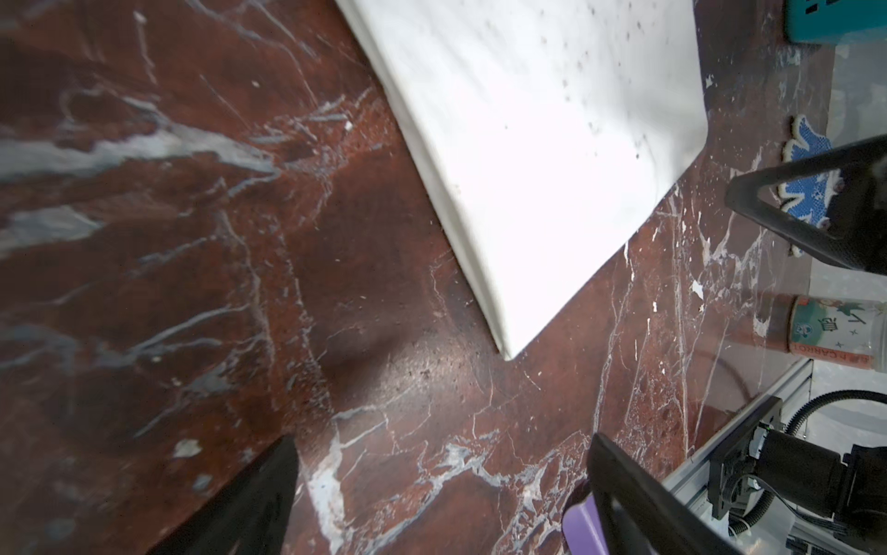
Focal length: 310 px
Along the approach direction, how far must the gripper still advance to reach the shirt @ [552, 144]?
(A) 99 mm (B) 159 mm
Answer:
(A) 99 mm
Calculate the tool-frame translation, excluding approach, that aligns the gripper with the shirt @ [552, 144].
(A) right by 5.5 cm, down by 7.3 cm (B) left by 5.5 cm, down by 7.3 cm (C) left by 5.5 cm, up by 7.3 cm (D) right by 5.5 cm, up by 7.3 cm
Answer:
(D) right by 5.5 cm, up by 7.3 cm
